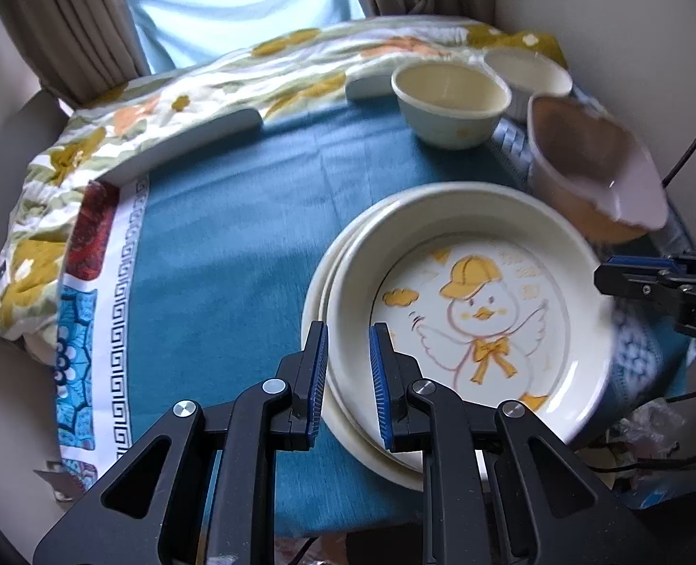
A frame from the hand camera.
**Which one's nearer, the surface at x=395, y=276 or the surface at x=110, y=146? Answer in a sentence.**
For the surface at x=395, y=276 versus the surface at x=110, y=146, closer to the camera is the surface at x=395, y=276.

**Which one's nearer, the surface at x=336, y=92 or the surface at x=552, y=129? Answer in a sentence.**
For the surface at x=336, y=92 versus the surface at x=552, y=129, closer to the camera is the surface at x=552, y=129.

**Which one's nearer, the surface at x=524, y=49 or the surface at x=130, y=236? Answer in a sentence.**
For the surface at x=524, y=49 versus the surface at x=130, y=236, closer to the camera is the surface at x=130, y=236.

**Let me know the depth of the surface at x=146, y=245. Tell me briefly.**
The scene depth at the surface at x=146, y=245 is 26.4 centimetres.

